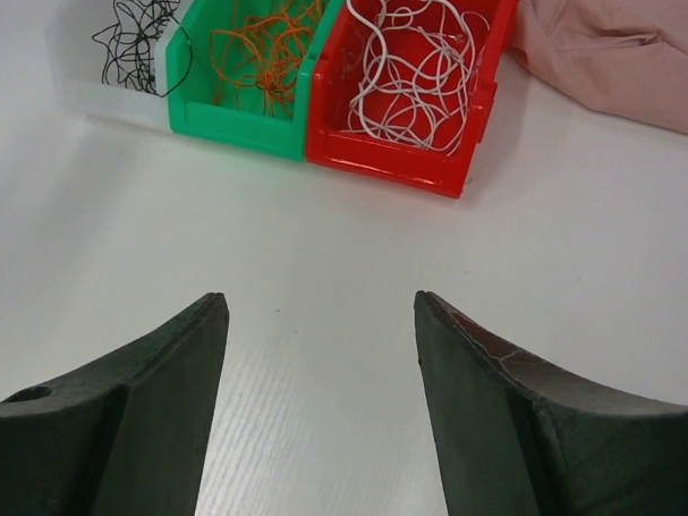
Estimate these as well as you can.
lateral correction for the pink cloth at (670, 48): Right by 26 cm.
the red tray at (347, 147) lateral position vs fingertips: Right by 2 cm.
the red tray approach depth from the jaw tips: 20 cm.
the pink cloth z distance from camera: 36 cm.
